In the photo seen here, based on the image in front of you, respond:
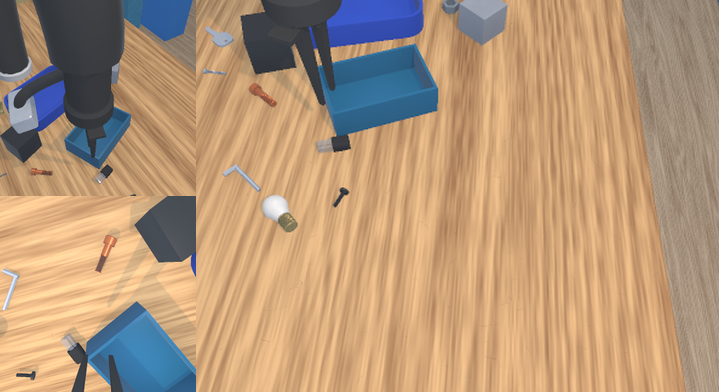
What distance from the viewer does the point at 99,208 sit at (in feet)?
0.53

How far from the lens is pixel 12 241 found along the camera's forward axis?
166 mm

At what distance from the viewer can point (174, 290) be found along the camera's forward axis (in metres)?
0.18

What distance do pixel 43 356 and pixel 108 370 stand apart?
79 millimetres

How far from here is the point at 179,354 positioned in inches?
6.07

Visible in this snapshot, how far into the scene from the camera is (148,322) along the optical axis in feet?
0.60

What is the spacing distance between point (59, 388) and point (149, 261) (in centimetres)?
18.6

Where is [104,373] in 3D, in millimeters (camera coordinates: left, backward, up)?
(-7, -160, -79)

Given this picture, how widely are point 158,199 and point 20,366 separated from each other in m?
0.24

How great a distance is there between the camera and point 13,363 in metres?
0.19

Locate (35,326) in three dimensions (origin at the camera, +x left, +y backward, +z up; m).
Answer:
(0.072, -0.184, -0.037)

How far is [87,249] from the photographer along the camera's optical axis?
169mm

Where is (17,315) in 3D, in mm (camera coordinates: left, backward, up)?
(92, -181, -25)

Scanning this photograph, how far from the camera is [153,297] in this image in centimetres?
18.0

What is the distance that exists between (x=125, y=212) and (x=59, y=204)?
6.7 centimetres

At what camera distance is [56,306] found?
0.590ft
